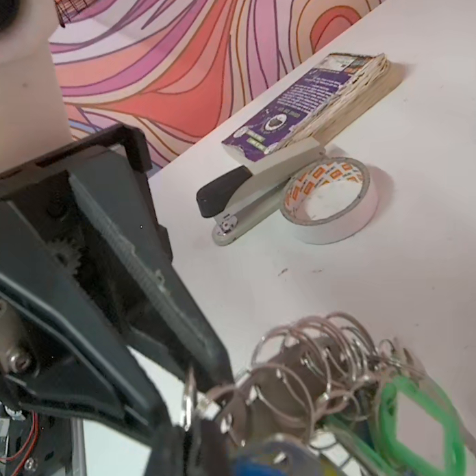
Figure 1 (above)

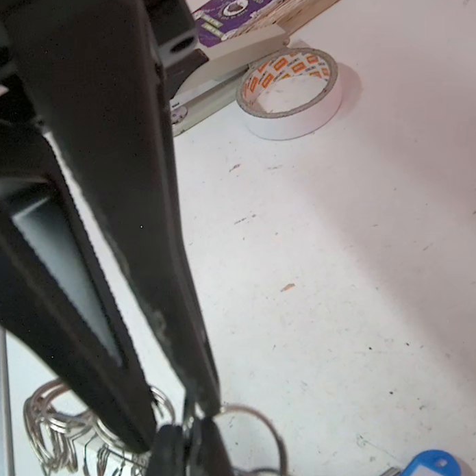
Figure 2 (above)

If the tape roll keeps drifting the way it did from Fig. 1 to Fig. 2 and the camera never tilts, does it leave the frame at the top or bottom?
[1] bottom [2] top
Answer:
[2]
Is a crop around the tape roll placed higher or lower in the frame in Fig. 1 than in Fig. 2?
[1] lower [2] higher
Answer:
[1]
